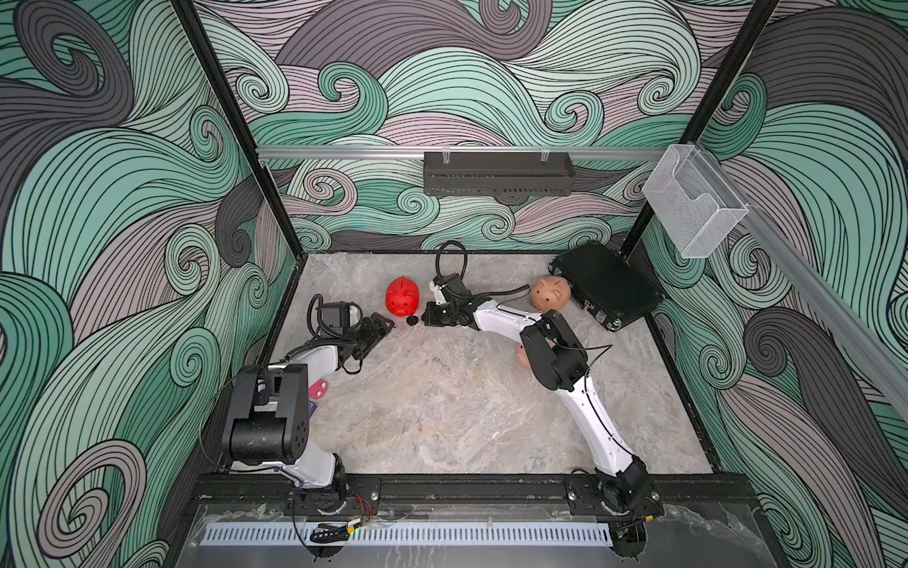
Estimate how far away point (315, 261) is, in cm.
121.8
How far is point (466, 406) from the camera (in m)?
0.89
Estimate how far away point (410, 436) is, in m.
0.83
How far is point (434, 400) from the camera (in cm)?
89.2
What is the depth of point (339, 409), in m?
0.88
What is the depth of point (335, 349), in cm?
67.3
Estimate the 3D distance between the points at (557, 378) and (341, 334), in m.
0.45
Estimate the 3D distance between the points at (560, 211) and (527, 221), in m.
0.11
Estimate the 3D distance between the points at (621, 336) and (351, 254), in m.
0.93
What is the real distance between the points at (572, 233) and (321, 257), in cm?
89.8
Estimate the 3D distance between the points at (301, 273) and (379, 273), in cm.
27.0
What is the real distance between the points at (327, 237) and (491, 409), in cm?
81.3
